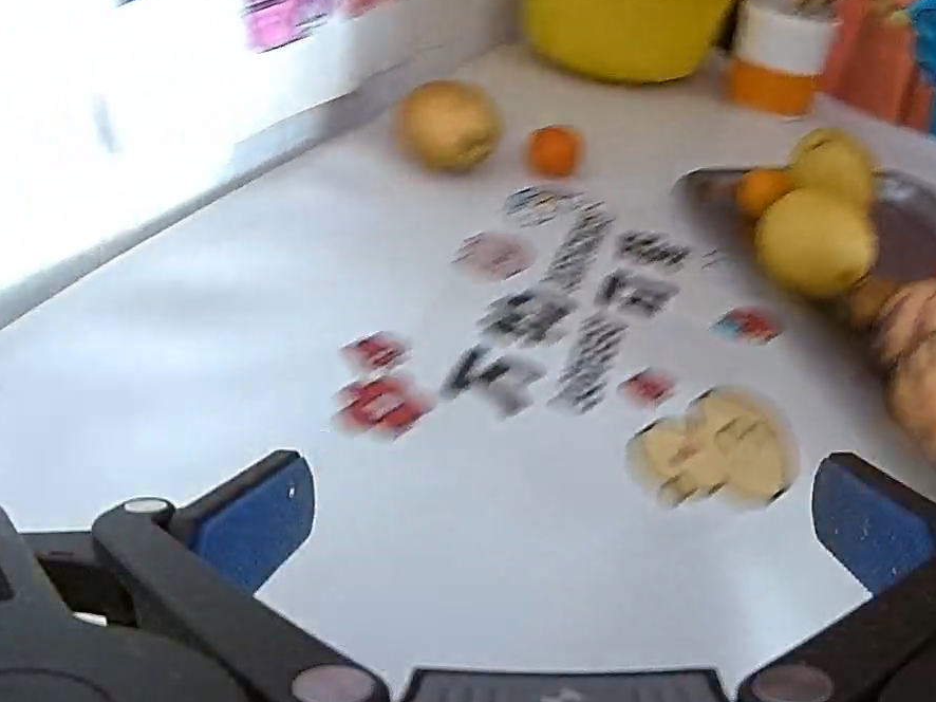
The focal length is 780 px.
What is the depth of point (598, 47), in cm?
61.4
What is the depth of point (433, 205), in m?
0.41
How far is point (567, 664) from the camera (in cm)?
19.9
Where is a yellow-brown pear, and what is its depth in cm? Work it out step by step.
Pixel: (449, 126)
Edges: (393, 126), (502, 126)
Size in the image = 502 - 393 = 109 px
True size ~ 6.3 cm
Depth = focal length * true size / size in the image = 780 * 6.3 / 109 = 45.1 cm
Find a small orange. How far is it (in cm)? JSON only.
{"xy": [555, 150], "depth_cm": 46.1}
